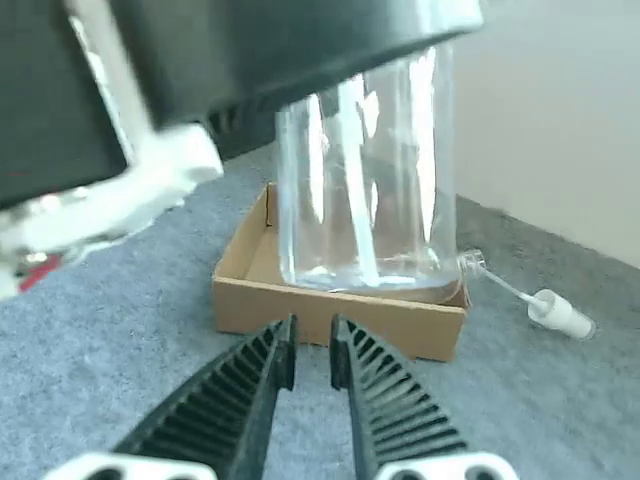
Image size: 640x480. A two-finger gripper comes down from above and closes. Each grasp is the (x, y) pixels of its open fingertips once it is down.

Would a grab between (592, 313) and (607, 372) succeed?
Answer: No

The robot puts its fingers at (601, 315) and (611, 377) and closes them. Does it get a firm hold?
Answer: No

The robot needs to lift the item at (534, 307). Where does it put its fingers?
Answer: [[496, 294], [618, 360]]

